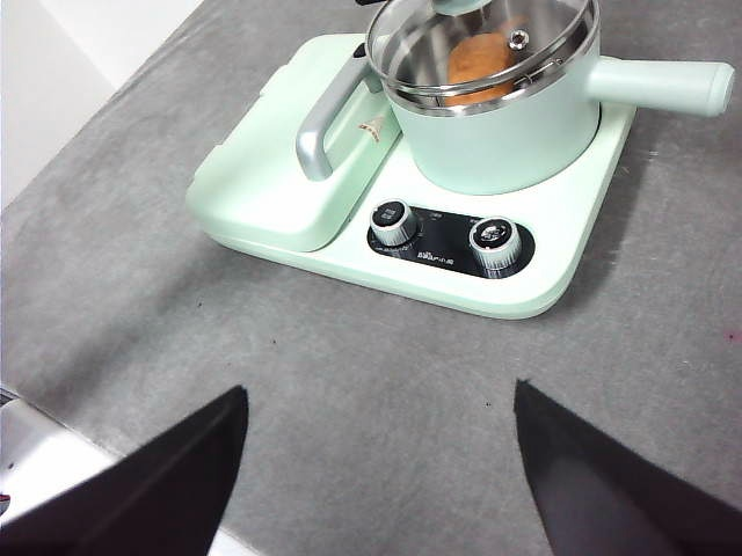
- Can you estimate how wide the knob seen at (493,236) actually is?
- around 0.034 metres
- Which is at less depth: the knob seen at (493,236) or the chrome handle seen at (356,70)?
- the knob
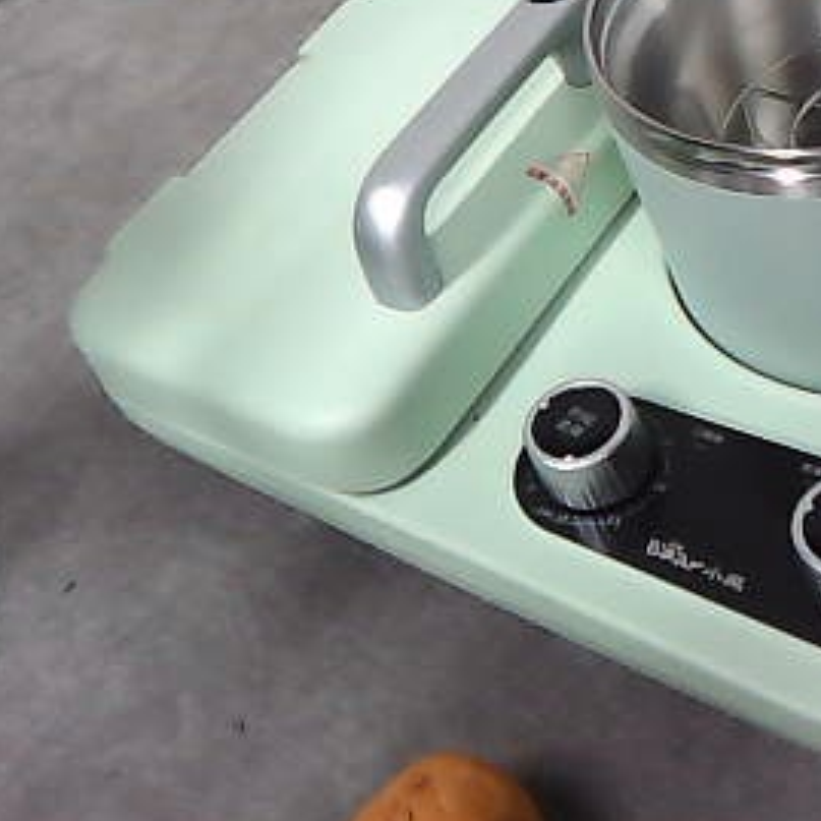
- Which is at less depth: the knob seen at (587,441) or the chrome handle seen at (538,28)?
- the knob
